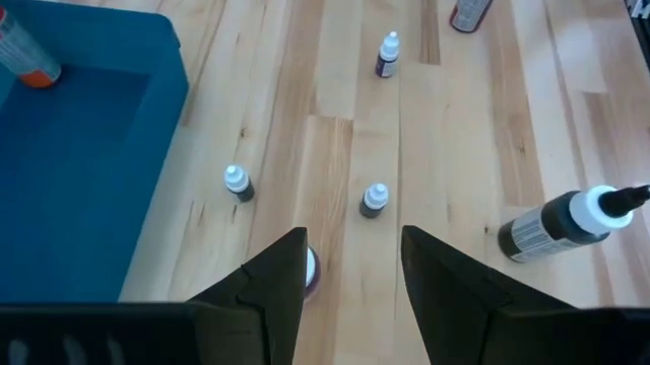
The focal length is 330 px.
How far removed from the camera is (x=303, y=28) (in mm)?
366

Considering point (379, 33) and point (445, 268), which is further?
point (379, 33)

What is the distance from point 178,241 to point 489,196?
27.2cm

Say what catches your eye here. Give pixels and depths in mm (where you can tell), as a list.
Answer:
- white cap [591, 212]: 193 mm
- red-topped bottle [309, 273]

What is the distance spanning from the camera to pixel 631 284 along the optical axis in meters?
0.270

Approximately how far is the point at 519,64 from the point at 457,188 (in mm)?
177

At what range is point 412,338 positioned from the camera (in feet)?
0.816

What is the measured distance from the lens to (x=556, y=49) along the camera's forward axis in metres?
0.371

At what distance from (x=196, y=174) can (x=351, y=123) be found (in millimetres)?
152

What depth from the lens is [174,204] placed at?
0.281 meters

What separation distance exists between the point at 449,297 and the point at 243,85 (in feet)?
1.018

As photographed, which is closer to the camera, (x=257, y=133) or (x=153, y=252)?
(x=153, y=252)

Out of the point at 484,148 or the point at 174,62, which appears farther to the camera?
the point at 484,148

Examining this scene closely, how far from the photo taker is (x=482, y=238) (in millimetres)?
280

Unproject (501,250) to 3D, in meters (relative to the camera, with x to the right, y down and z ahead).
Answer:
(0.147, 0.055, 0.277)

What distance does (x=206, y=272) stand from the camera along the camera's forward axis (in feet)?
0.855

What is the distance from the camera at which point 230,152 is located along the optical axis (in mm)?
303

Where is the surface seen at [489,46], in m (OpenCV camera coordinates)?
(0.182, -0.158, 0.368)
